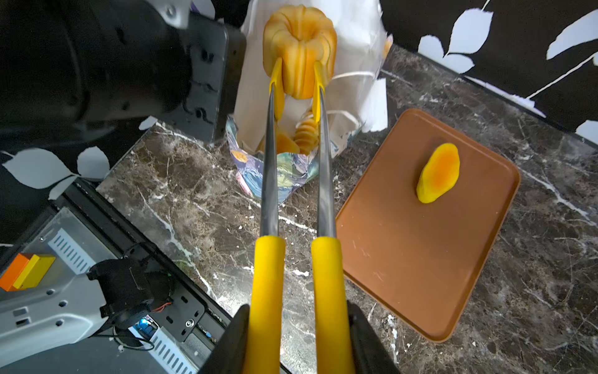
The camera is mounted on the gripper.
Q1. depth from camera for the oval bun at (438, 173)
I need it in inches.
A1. About 16.0 in

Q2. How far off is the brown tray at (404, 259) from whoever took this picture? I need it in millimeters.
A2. About 408 mm

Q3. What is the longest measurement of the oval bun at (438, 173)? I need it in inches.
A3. About 4.8 in

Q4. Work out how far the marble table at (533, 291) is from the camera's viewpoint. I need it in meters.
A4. About 0.389 m

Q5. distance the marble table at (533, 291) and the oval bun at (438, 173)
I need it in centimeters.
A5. About 26.6 cm

